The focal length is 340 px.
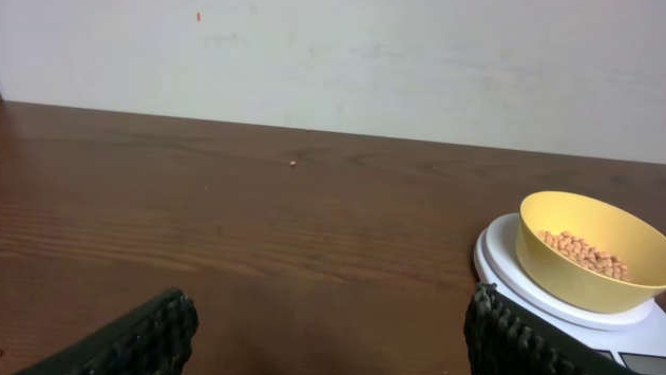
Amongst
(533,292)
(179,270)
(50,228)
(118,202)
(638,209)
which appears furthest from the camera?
(638,209)

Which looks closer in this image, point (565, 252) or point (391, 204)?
point (565, 252)

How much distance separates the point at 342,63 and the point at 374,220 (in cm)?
28.4

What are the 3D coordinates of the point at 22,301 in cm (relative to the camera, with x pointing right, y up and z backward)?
(-24.4, -9.0, -26.8)

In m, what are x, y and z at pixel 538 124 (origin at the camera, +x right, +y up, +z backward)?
(0.371, 0.114, -0.613)

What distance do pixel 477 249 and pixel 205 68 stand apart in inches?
19.15

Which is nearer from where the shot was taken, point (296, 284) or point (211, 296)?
point (211, 296)

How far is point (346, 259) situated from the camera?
34.4cm

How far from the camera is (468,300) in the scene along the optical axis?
315 mm

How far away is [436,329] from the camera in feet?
0.937

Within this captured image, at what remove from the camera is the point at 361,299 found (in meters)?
0.304

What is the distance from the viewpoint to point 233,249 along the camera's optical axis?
1.114 feet

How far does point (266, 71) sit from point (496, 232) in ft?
1.383

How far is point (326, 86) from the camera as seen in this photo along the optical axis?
1.885 ft

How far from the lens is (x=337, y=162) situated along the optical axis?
1.696 feet

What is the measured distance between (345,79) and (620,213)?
0.408m

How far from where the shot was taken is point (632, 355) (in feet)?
0.840

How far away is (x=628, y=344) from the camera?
26.2cm

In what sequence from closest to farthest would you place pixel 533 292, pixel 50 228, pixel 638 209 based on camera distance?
pixel 533 292, pixel 50 228, pixel 638 209

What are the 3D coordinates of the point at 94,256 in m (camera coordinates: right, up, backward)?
(-0.220, -0.063, -0.314)

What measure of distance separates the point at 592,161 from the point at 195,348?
2.329 feet

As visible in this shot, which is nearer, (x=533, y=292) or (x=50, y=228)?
(x=533, y=292)

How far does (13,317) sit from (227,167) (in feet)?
0.878
